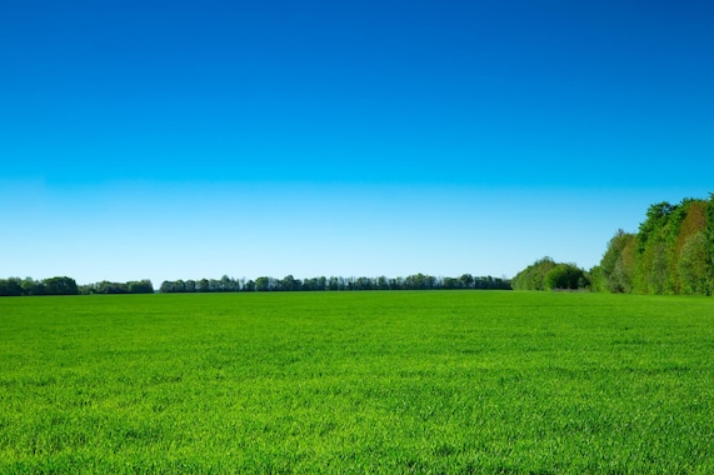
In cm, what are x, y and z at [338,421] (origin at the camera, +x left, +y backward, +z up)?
(28, -843, -273)

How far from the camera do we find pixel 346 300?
66.0 meters

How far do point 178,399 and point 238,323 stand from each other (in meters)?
20.3

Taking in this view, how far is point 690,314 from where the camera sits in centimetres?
3366

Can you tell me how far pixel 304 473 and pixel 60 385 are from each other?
783 centimetres

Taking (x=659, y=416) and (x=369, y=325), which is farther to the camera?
(x=369, y=325)

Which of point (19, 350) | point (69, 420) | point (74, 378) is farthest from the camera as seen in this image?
point (19, 350)

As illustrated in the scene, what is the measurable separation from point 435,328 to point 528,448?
18.3m

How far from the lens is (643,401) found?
988cm

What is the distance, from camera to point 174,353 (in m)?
17.3

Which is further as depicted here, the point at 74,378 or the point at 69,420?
the point at 74,378

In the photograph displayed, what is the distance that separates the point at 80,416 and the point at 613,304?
4772cm

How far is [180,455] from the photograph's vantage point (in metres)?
6.86

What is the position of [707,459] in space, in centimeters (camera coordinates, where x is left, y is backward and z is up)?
(-408, -670, -259)

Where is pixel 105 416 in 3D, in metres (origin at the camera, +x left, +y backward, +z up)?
(3.96, -8.91, -2.83)

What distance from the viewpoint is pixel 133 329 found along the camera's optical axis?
26558 mm

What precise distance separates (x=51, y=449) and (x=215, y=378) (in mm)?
5381

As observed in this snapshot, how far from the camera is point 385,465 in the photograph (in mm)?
6472

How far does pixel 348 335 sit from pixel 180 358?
25.1 feet

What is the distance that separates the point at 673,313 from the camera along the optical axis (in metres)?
34.9

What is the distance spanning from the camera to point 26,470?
6344 millimetres

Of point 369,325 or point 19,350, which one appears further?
point 369,325

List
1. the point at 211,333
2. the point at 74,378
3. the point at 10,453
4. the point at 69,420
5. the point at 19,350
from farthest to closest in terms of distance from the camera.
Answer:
the point at 211,333 → the point at 19,350 → the point at 74,378 → the point at 69,420 → the point at 10,453
